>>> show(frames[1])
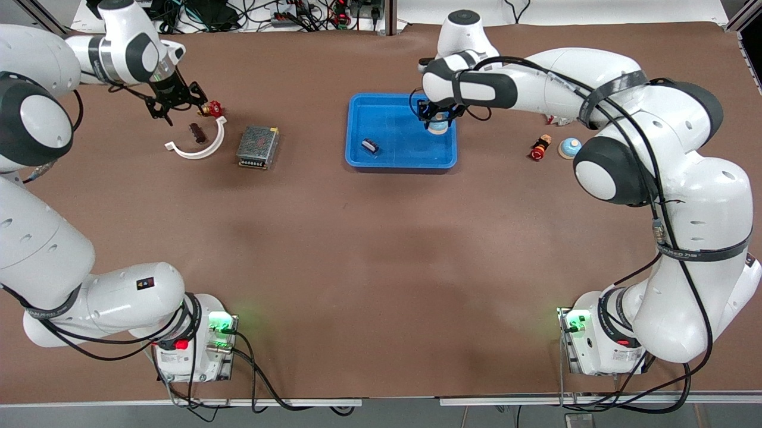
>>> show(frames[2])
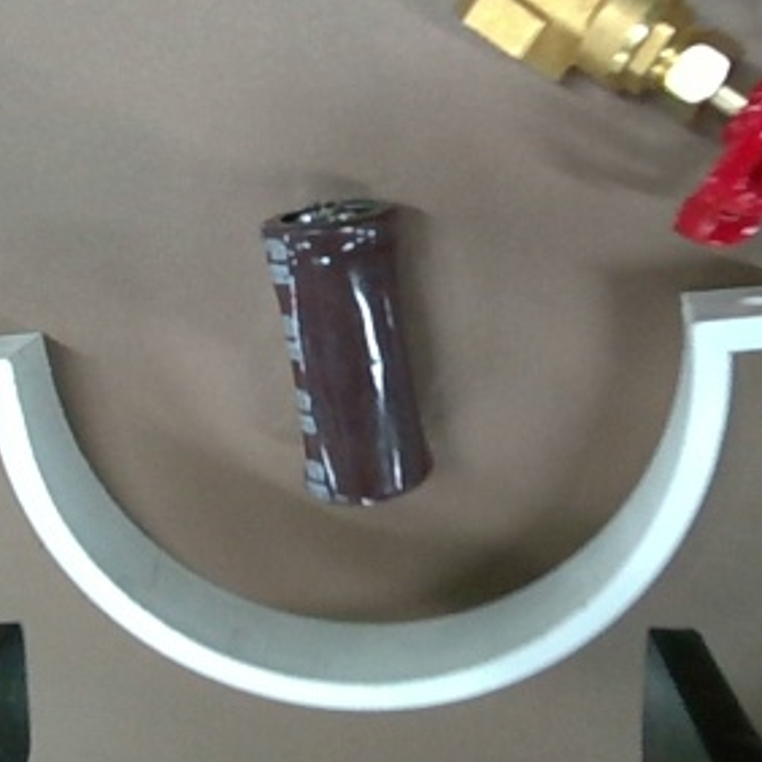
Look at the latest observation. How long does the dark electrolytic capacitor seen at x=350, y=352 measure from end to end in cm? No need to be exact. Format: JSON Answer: {"answer_cm": 7}
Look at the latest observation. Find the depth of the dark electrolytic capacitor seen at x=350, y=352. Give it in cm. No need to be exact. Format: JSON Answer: {"answer_cm": 22}
